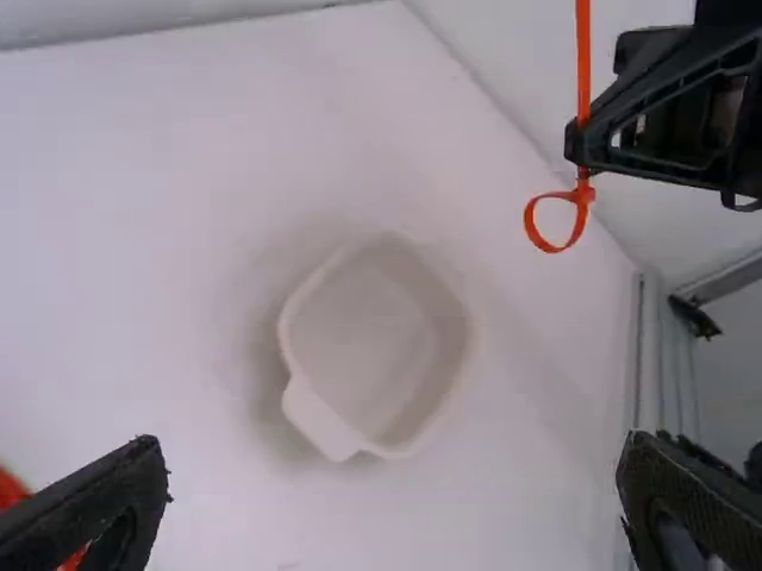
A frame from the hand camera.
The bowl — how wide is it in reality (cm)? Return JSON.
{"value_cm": 14.3}
